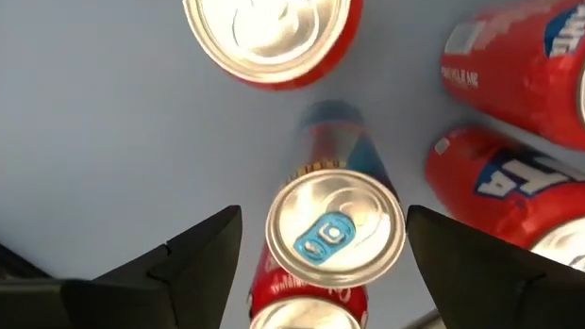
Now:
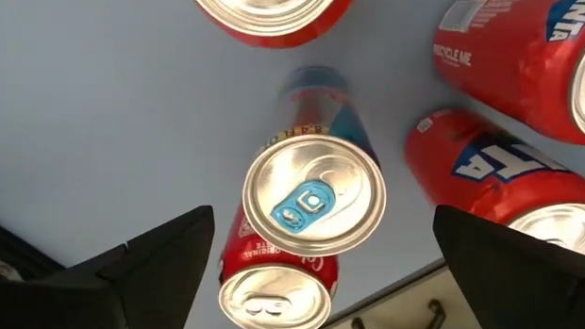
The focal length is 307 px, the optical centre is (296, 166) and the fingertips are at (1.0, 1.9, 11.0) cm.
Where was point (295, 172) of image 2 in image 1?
[315, 204]
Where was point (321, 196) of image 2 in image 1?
[342, 228]
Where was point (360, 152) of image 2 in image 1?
[377, 183]
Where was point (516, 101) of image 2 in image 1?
[528, 116]
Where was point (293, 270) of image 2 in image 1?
[321, 301]
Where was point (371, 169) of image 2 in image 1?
[388, 199]
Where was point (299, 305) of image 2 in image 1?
out of view
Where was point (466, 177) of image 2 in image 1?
[489, 195]
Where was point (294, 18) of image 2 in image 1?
[301, 62]
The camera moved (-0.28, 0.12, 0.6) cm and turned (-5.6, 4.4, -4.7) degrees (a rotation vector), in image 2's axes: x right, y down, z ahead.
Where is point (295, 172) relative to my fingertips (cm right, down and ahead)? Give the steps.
Same point in image 1: (315, 204)
Lens distortion: small
Corrected for the turn = (315, 204) rotated by (5.6, -4.4, 4.7) degrees = (289, 174)
Disparity in x = 289 - 295 = -6 px, too small to triangulate
Estimated depth ~ 11.1 cm
Right of the camera = (x - centre x) * depth / focal length = (295 - 296) * 11.1 / 307 = 0.0 cm
Down from the camera = (y - centre y) * depth / focal length = (172 - 166) * 11.1 / 307 = 0.2 cm
Offset = (right, down, depth) - fingertips = (0.0, 0.2, 11.1) - (1.0, 1.9, 11.0) = (-1.0, -1.7, 0.1) cm
Between the fingers? maybe
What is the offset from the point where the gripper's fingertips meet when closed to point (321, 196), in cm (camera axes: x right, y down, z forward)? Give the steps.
Same point in image 1: (342, 228)
Lens distortion: small
Corrected for the turn = (342, 228) rotated by (5.6, -4.4, 4.7) degrees = (314, 199)
Disparity in x = 314 - 321 = -7 px, too small to triangulate
Estimated depth ~ 11.1 cm
Right of the camera = (x - centre x) * depth / focal length = (321 - 296) * 11.1 / 307 = 0.9 cm
Down from the camera = (y - centre y) * depth / focal length = (196 - 166) * 11.1 / 307 = 1.1 cm
Offset = (right, down, depth) - fingertips = (0.9, 1.1, 11.1) - (1.0, 1.9, 11.0) = (-0.1, -0.8, 0.1) cm
Between the fingers? yes
